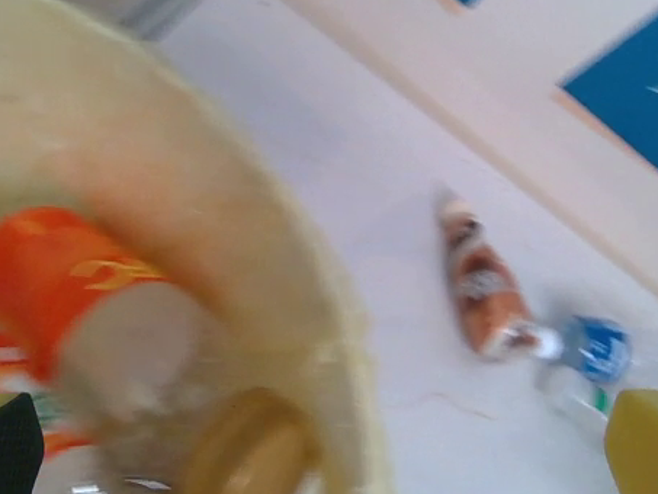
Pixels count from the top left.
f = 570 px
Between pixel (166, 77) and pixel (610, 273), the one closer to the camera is pixel (166, 77).
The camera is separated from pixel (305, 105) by 23.1 in.
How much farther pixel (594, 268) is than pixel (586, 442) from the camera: 4.3 in.
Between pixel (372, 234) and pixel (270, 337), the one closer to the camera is pixel (270, 337).
